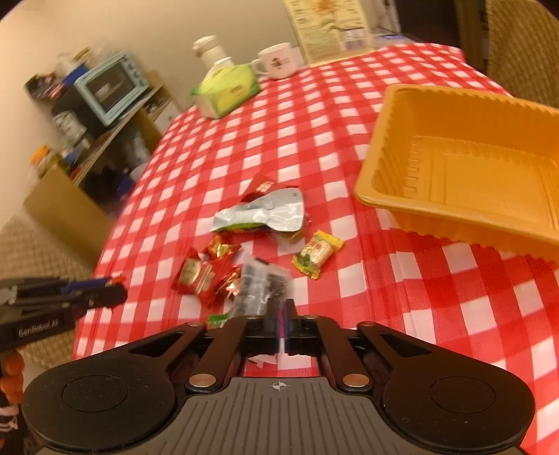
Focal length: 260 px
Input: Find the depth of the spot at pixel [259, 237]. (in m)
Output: 0.283 metres
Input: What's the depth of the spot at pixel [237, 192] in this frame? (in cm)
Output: 34.7 centimetres
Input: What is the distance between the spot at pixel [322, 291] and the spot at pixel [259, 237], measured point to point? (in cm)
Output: 9.8 centimetres
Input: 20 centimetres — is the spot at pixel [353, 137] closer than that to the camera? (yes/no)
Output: no
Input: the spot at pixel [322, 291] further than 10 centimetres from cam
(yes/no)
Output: yes
